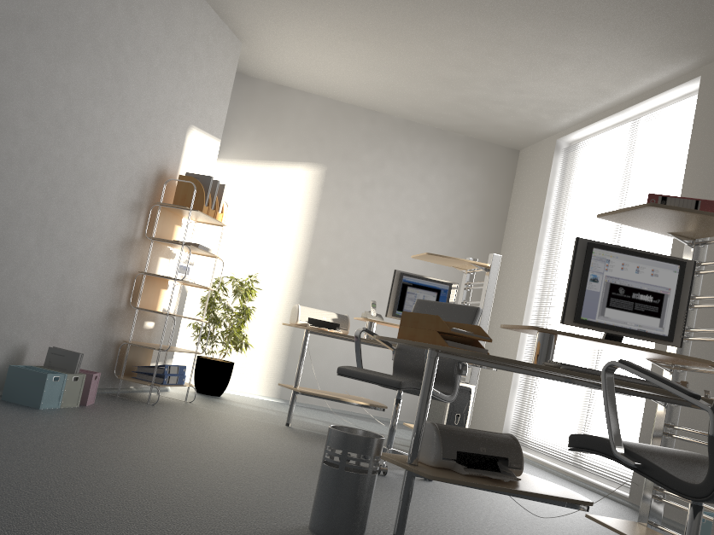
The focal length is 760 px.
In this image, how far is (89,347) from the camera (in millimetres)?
5015

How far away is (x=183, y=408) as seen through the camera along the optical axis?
5291 mm

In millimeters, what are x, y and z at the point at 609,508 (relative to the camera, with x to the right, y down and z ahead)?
(1543, 1478, 4598)

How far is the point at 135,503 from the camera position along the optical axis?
8.34ft

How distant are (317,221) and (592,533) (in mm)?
4369

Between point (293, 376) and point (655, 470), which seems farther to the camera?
point (293, 376)

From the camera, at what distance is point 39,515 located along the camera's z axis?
2.20m

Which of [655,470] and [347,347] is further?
[347,347]

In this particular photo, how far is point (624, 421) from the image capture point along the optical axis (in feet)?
17.2

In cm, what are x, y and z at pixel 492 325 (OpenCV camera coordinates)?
(136, 58, 760)

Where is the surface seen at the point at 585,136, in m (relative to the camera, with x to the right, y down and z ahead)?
(2.07, -1.18, 6.89)

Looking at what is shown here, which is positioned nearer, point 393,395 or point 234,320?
point 234,320

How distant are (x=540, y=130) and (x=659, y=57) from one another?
6.55ft

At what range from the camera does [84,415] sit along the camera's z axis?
4.15 metres

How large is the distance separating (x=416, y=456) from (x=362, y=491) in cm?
27

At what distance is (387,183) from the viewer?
7.56 m

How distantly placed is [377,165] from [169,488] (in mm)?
5122

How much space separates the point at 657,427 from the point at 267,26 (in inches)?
166

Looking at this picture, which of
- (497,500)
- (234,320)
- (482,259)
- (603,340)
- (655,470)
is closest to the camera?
(655,470)

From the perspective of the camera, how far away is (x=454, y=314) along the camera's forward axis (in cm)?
464

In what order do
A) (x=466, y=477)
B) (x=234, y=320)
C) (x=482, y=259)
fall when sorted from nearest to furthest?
(x=466, y=477) → (x=234, y=320) → (x=482, y=259)

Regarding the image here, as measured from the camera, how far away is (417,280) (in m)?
5.88

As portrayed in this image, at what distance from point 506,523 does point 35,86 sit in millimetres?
3326
